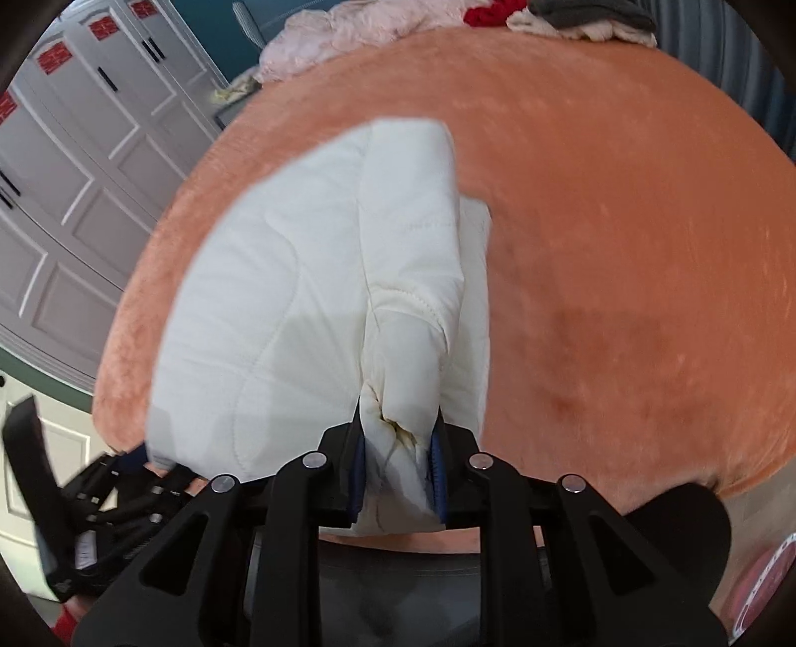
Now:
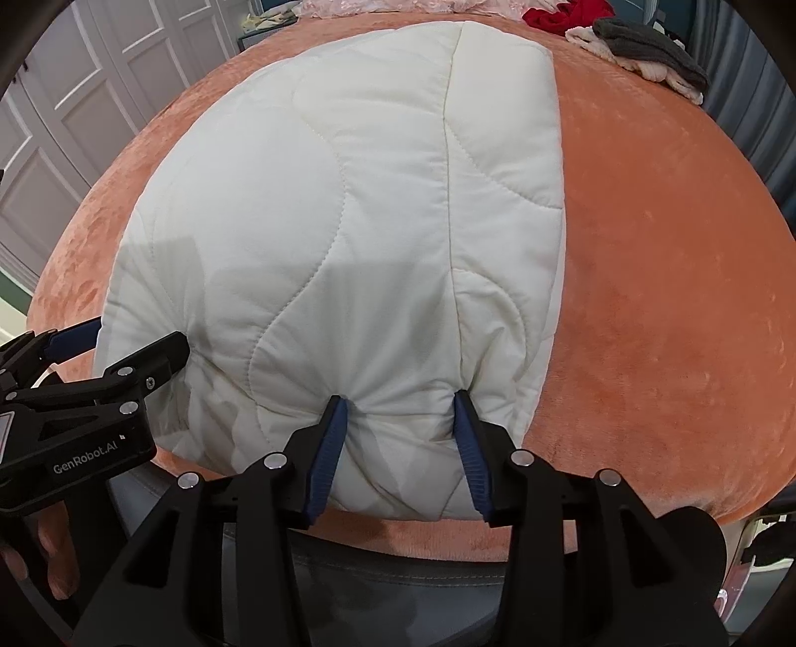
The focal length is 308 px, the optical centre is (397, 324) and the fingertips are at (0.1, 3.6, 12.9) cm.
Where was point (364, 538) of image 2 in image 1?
[396, 543]
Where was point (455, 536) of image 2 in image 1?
[459, 533]
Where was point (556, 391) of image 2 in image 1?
[514, 402]
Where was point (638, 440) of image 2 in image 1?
[604, 436]
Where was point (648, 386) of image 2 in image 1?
[613, 382]
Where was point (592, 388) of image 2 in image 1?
[550, 397]
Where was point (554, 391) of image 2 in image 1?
[511, 402]
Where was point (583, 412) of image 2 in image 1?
[542, 418]
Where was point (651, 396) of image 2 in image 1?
[616, 391]
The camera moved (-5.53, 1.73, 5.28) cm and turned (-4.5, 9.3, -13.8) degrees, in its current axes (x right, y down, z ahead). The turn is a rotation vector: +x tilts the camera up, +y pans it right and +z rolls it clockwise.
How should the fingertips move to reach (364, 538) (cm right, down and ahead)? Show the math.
Match in image 1: (396, 543)
Lens distortion: too large to triangulate
Estimated depth ≈ 14.0 cm
Right of the camera ≈ -1.9 cm
Down from the camera ≈ 11.9 cm
Offset = (right, down, depth) − fingertips = (-1.9, 11.9, 14.0) − (0.1, 3.6, 12.9) = (-2.0, 8.3, 1.1) cm
Would closing now pinch that exact spot? no
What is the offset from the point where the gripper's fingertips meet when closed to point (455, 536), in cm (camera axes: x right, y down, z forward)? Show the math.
Match in image 1: (459, 533)
Lens distortion: too large to triangulate
Estimated depth ≈ 13.7 cm
Right of the camera ≈ 3.2 cm
Down from the camera ≈ 11.6 cm
Offset = (right, down, depth) − fingertips = (3.2, 11.6, 13.7) − (0.1, 3.6, 12.9) = (3.1, 8.0, 0.8) cm
Would closing now pinch that exact spot? no
